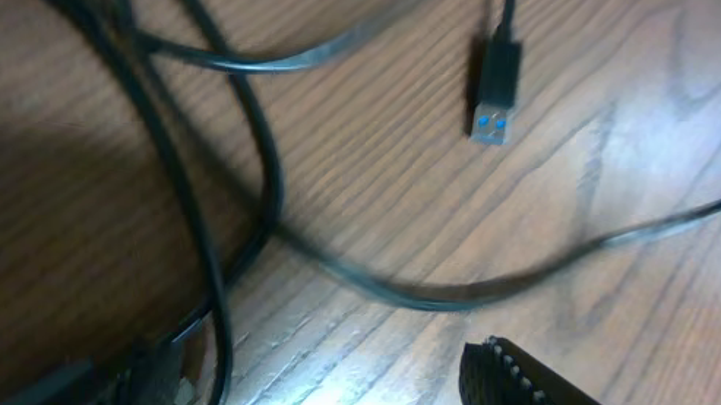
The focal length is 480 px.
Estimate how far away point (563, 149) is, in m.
0.195
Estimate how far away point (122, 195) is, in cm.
12.3
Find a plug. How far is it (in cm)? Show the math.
Position in the image: (499, 78)
Endpoints: (489, 142), (505, 38)
Span in pixels = √((505 - 489)² + (142 - 38)²) = 105 px
Actual span ≈ 4.0 cm
Distance from the camera = focal length × actual span / span in pixels = 480 × 4.0 / 105 = 18.3 cm
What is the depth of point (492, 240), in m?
0.173
